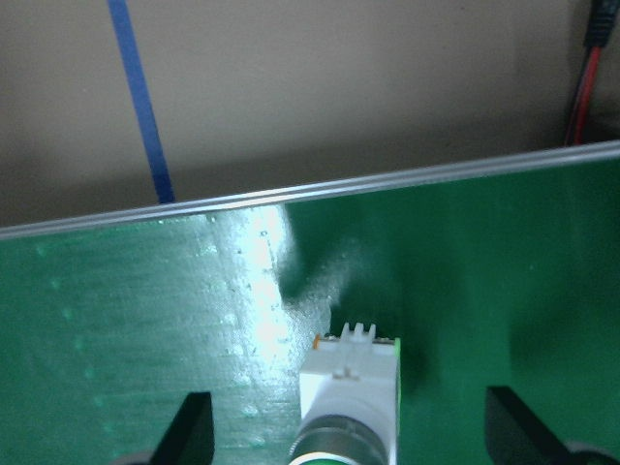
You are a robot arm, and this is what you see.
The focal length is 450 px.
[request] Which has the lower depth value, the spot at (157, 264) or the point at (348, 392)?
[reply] the point at (348, 392)
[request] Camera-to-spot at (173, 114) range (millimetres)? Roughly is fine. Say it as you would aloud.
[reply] two hundred thirty-one millimetres
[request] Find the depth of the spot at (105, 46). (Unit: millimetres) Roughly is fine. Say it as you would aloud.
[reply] two hundred twenty-eight millimetres
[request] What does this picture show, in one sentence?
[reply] A white, boxy object with small prongs at one end and a rounded grey part at the other sits on a shiny green surface, between two dark gripper fingers.
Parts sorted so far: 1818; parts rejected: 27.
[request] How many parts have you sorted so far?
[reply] 1818 parts
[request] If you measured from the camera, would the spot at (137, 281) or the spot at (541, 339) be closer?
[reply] the spot at (541, 339)
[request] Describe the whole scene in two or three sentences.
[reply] A glossy green surface with a bright reflection fills the lower part of the view, with a white pronged object on it between dark gripper fingers. Beyond its pale, straight edge is a greyish-beige area with a blue stripe on the left. A red and black cable is at the upper right.
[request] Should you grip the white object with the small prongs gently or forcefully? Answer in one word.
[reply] Gently
